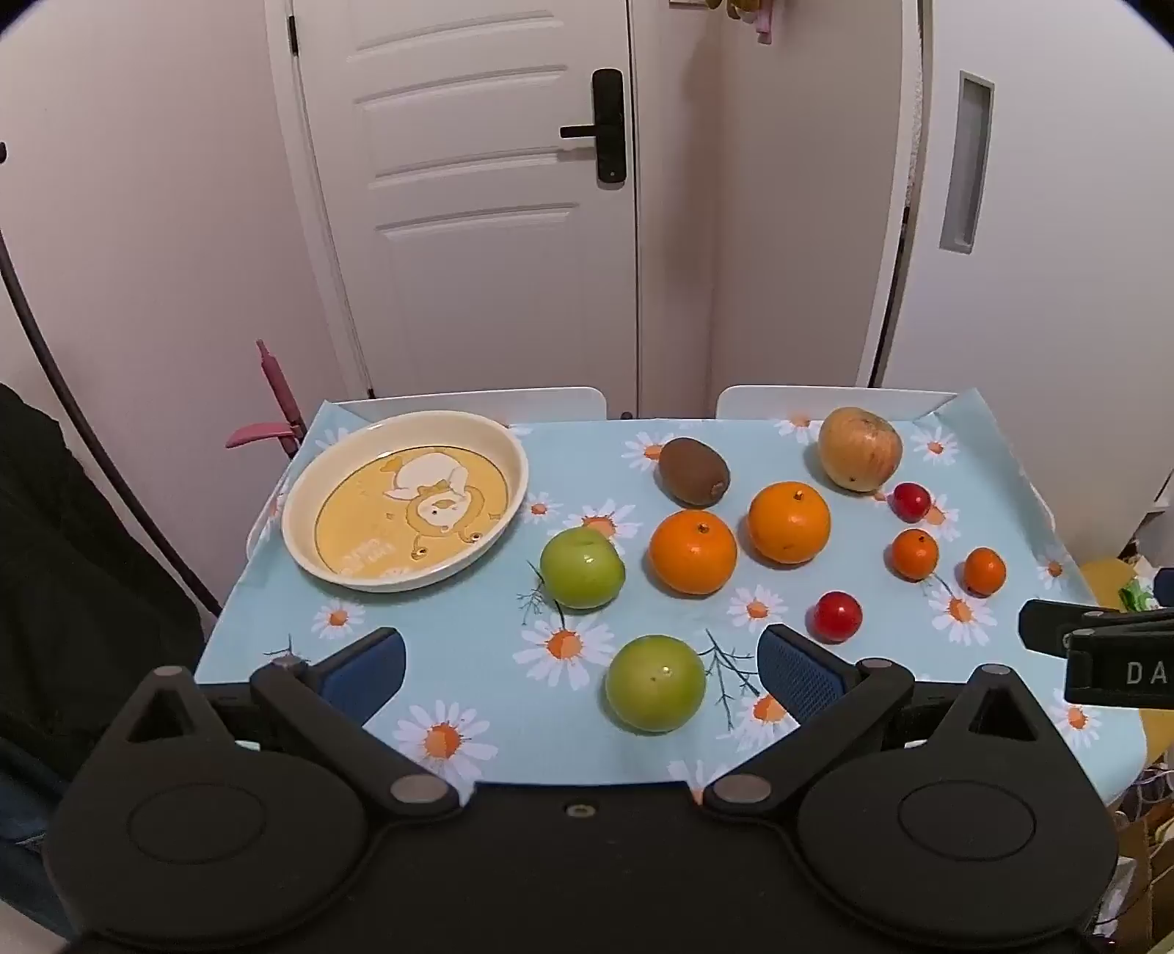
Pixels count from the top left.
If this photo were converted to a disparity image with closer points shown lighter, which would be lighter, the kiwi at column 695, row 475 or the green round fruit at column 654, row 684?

The green round fruit

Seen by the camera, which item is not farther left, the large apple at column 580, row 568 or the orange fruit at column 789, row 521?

The orange fruit

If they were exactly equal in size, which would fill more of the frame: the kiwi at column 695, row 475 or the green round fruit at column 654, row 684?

The green round fruit

